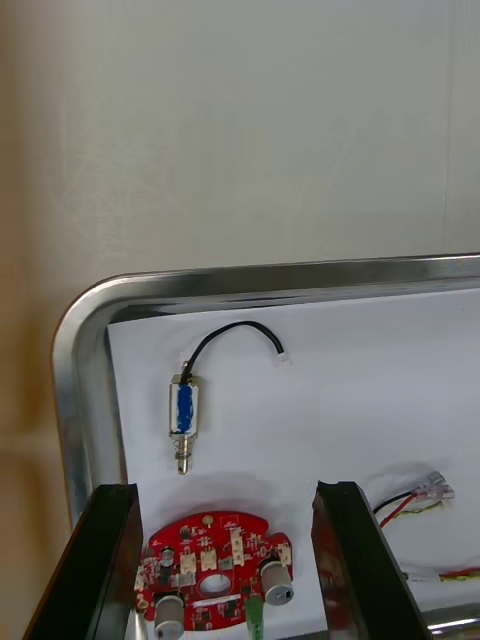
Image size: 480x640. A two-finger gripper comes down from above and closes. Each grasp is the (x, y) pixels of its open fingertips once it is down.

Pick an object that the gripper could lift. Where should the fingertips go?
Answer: [[147, 399], [219, 407]]

